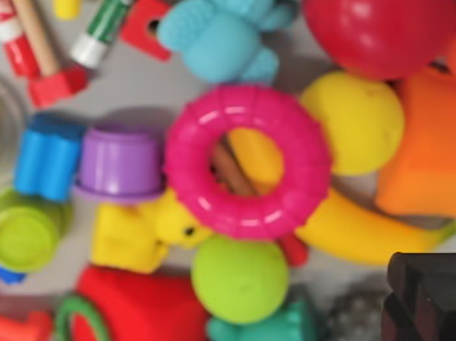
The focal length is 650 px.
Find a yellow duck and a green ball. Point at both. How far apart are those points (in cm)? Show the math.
Yellow duck: pixel (145, 231), depth ≈ 41.3 cm
Green ball: pixel (239, 279), depth ≈ 40.2 cm
Difference across the image ≈ 6.4 cm
Depth difference = 41.3 - 40.2 = 1.1 cm
Distance = √(difference across the image² + depth difference²) = √(6.4² + 1.1²) = 6.5 cm
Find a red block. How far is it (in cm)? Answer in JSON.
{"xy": [145, 326], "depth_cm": 41.8}
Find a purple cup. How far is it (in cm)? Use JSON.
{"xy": [122, 162], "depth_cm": 38.3}
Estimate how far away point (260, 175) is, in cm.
39.8
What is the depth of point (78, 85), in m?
0.398
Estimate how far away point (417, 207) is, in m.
0.417
